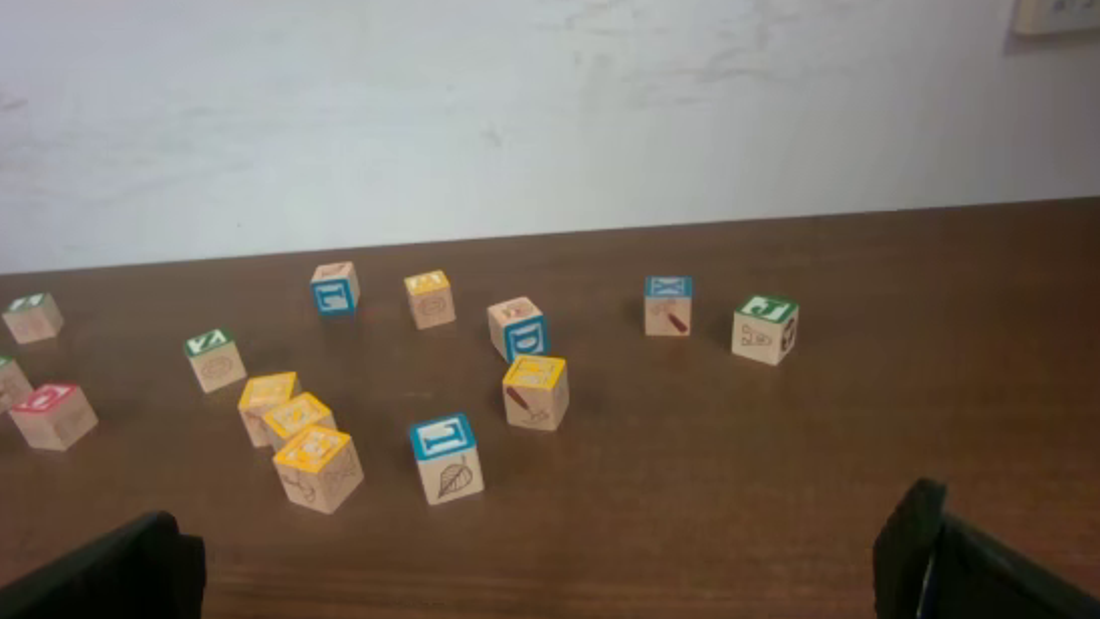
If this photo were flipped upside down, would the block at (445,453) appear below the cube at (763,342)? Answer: no
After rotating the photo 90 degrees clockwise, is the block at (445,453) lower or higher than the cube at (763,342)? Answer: higher
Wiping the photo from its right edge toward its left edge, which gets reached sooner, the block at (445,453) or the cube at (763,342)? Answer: the cube
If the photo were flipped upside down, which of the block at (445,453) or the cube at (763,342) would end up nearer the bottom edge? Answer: the cube
